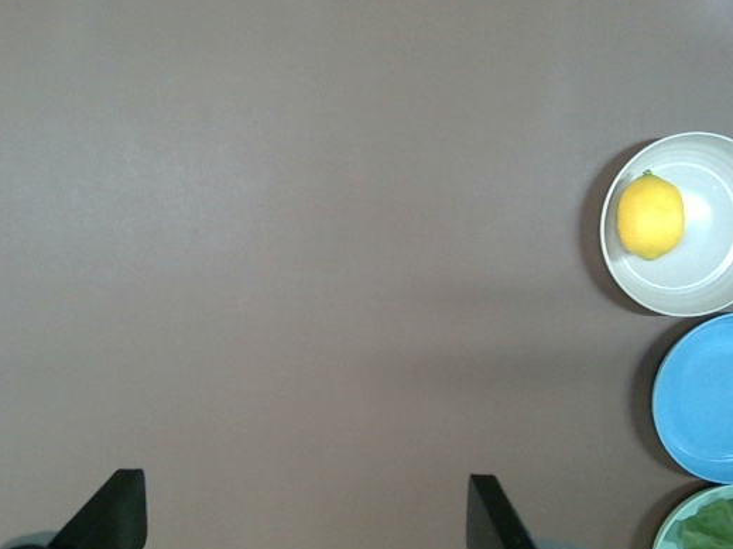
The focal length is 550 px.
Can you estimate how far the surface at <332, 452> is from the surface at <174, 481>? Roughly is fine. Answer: 18 centimeters.
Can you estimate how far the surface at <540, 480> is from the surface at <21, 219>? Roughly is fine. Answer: 65 centimeters.
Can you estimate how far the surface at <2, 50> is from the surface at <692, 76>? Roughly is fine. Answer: 74 centimeters.
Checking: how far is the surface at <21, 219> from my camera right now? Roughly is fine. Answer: 57 centimeters.
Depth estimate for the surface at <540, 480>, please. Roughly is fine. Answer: 64 centimeters.
